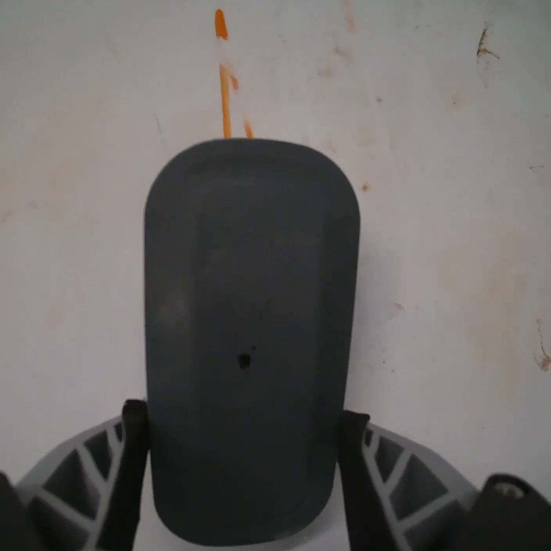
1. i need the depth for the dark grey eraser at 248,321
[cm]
Looks like 10.0 centimetres.
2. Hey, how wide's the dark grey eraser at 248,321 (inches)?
Around 2.3 inches, I'd say.
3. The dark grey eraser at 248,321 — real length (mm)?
I'd guess 120 millimetres.
